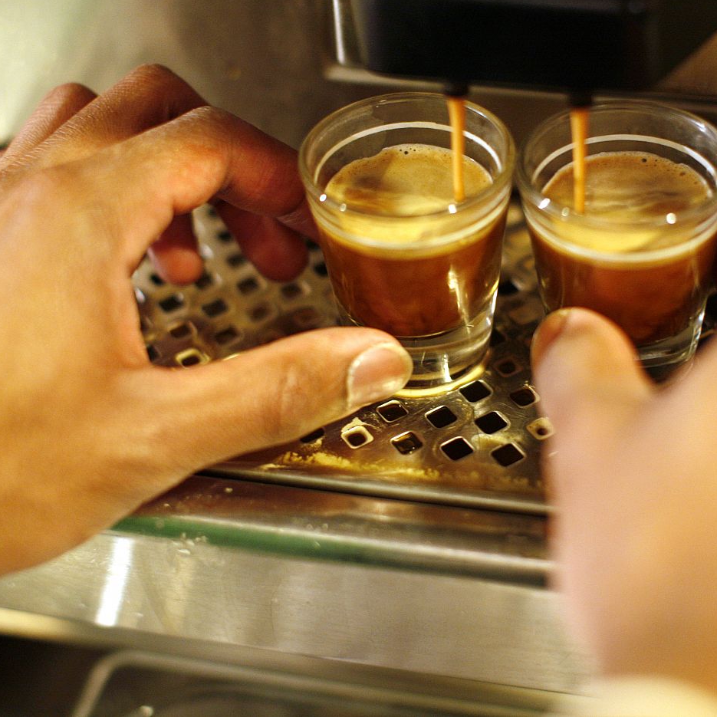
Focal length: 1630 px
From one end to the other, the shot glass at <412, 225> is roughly 66mm.
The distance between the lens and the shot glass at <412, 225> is 340mm.
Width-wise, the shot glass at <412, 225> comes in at 42mm.
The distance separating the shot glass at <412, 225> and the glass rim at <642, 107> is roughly 63mm.
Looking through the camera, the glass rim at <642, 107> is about 366mm away.
